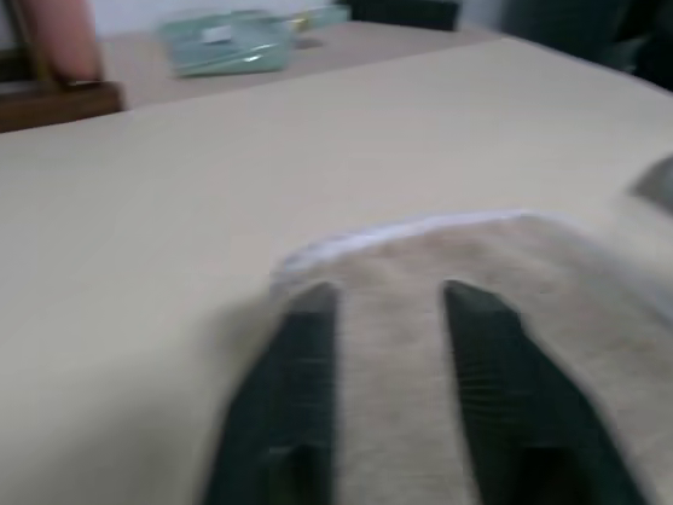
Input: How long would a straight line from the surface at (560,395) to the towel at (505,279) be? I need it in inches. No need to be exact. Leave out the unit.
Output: 7
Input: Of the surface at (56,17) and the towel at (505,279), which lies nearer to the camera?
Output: towel at (505,279)
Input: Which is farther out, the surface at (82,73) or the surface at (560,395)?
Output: surface at (82,73)
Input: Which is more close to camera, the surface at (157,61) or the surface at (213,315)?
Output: surface at (213,315)
